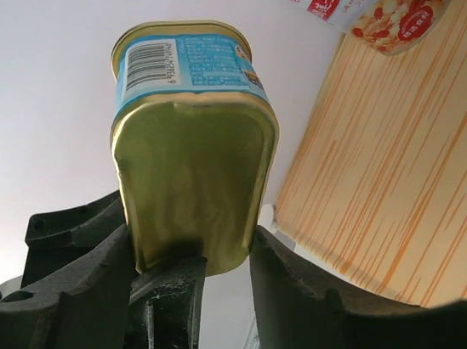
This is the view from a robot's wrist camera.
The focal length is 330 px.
Prompt: If something struck the white-red can at pixel <390, 19> on its right as seen in the photo, would the white-red can at pixel <390, 19> move toward the edge or the middle of the frame?
Response: the middle

Prompt: Suppose two grippers wait at opposite side edges of the image. Which one, left or right, has the longer reach to the white-red can at pixel <390, 19>?
Response: left

